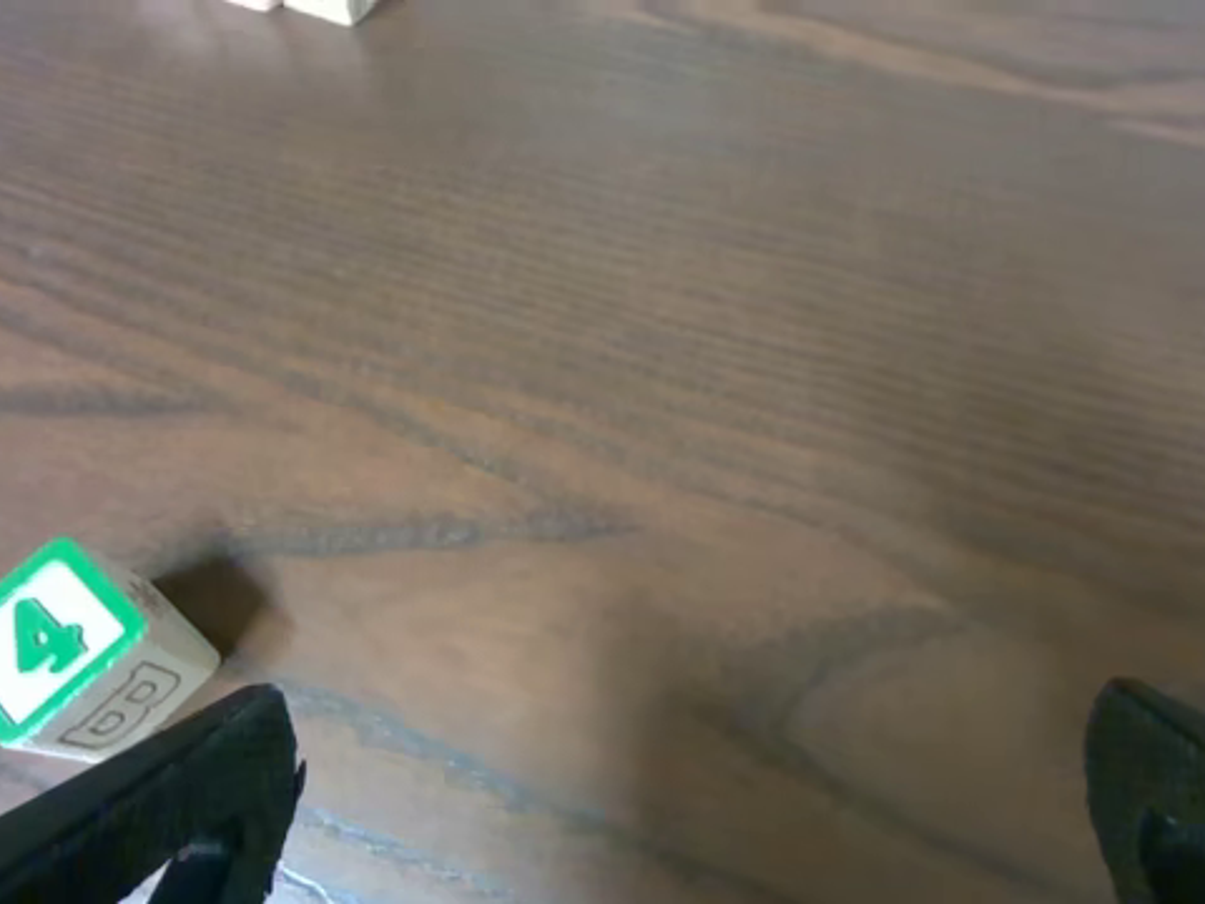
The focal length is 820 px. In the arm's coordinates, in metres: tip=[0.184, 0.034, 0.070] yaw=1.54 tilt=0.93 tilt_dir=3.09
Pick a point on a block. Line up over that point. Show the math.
Block: pixel (69, 656)
Going straight down, the gripper lands at: (666, 809)
Offset right in the picture ≈ -0.111 m
Offset up in the picture ≈ 0.023 m
Picture right, in the arm's axes = (cos(yaw), sin(yaw)) = (cos(1.54), sin(1.54)) = (0.031, 1.000)
Picture up, in the arm's axes = (-sin(yaw), cos(yaw)) = (-1.000, 0.031)
Move = offset right × picture right + offset up × picture up = -0.111 × (0.031, 1.000) + 0.023 × (-1.000, 0.031) = (-0.026, -0.110) m
Goal = tip + move = (0.184, 0.034) + (-0.026, -0.110) = (0.158, -0.076) m
Length of the move = √((-0.026)² + (-0.110)²) = 0.113 m
Lined up already (within 0.02 m)? 0.113 ≥ 0.02, so no
